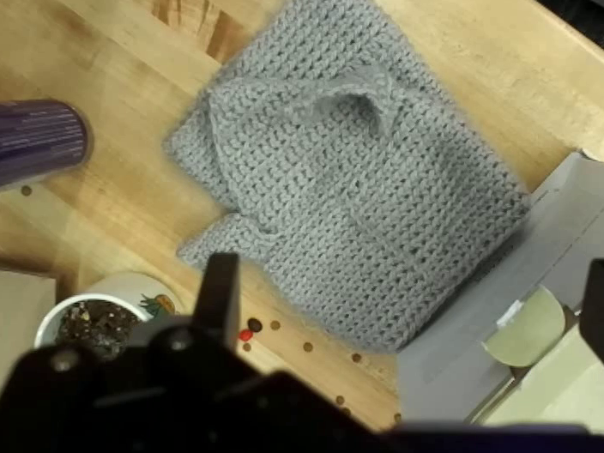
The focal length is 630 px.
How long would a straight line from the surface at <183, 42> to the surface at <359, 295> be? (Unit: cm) Close to 19 centimeters.
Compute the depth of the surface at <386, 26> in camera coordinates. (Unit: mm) Looks like 343 millimeters.
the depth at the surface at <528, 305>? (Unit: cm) The camera is 23 centimeters from the surface at <528, 305>.
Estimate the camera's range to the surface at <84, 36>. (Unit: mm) Roughly 387 millimeters.
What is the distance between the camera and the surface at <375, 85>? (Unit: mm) That's 325 millimeters.
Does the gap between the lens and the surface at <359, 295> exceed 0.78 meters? No
